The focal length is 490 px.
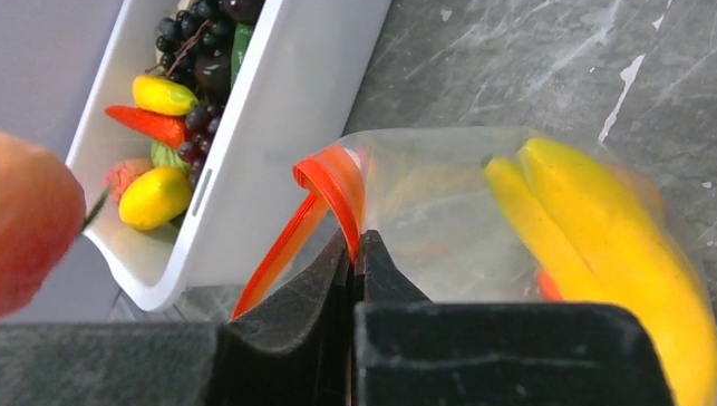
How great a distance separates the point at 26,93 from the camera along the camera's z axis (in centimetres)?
55.9

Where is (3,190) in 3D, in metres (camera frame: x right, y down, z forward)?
(-0.120, -0.005, 0.167)

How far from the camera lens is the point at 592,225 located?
0.232 m

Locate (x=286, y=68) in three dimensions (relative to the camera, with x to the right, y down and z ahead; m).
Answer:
(-0.059, -0.109, 0.390)

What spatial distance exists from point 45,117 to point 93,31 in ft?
0.385

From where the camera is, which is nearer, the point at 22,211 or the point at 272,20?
the point at 22,211

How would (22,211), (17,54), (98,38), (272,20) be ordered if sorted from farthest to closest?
1. (98,38)
2. (17,54)
3. (272,20)
4. (22,211)

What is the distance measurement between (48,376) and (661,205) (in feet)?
1.099

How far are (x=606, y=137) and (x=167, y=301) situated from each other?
1.122 ft

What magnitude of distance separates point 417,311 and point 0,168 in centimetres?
18.6

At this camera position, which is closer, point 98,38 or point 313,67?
point 313,67

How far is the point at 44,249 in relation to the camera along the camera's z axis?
17.9cm

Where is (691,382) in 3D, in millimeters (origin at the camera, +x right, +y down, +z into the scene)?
(146, 79, 209)

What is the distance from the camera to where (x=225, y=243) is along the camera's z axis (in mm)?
408

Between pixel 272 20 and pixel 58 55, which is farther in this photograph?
pixel 58 55

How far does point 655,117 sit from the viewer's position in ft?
1.009

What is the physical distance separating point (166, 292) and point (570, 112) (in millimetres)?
330

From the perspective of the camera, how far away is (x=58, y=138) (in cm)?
60.0

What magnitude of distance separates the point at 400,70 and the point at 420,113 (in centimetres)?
5.5

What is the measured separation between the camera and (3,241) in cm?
16.7

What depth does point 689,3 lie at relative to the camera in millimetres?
305

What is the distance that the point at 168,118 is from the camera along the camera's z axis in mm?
506

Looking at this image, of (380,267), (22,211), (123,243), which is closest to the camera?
(380,267)
